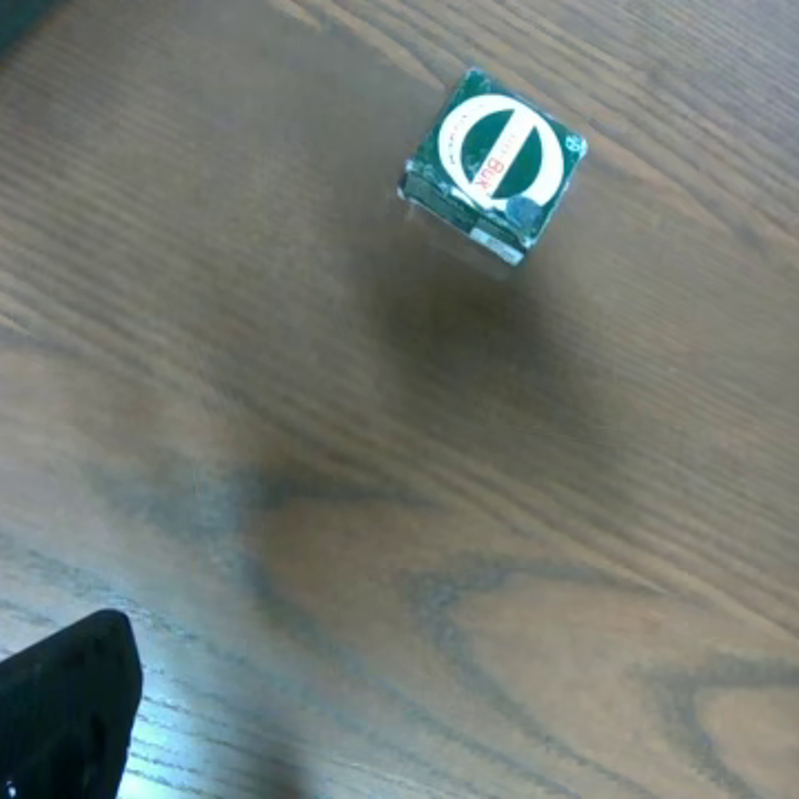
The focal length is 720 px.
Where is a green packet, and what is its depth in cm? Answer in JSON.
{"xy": [491, 165], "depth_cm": 30.0}
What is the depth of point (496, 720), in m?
0.27
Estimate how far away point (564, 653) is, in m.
0.29
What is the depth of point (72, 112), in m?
0.28
